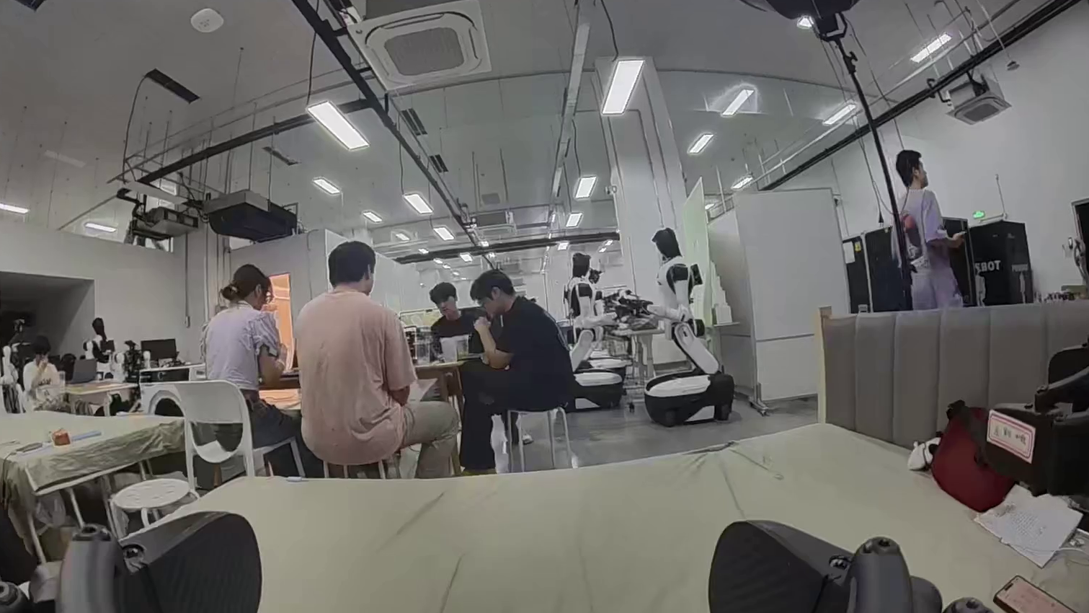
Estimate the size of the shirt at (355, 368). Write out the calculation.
Actual size ~ 70.0 cm
Edges: (350, 290), (363, 463)
Size in the image = sqrt((363 - 350)**2 + (463 - 290)**2) = 173 px
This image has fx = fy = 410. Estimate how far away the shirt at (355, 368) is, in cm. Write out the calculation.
Distance from the camera = focal length * actual size / size in the image = 410 * 70.0 / 173 = 165.9 cm
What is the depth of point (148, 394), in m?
2.184
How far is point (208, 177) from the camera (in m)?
6.340
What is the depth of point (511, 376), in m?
2.125
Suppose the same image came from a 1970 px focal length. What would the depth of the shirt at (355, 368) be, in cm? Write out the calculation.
Distance from the camera = focal length * actual size / size in the image = 1970 * 70.0 / 173 = 797.1 cm
